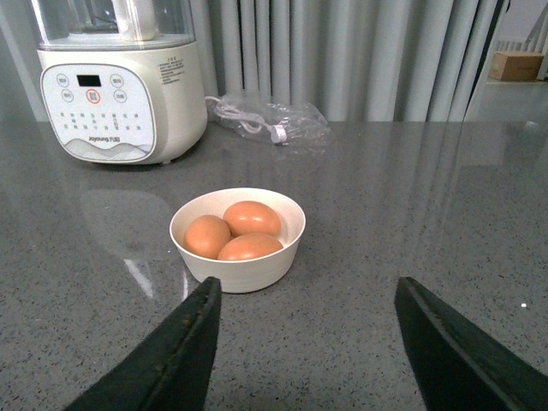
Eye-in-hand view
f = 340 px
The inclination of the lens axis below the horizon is 30 degrees.
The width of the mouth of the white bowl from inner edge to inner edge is 109 millimetres.
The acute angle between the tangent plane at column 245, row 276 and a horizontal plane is 73 degrees.
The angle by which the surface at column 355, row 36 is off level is 89 degrees.
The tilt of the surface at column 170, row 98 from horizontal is 88 degrees.
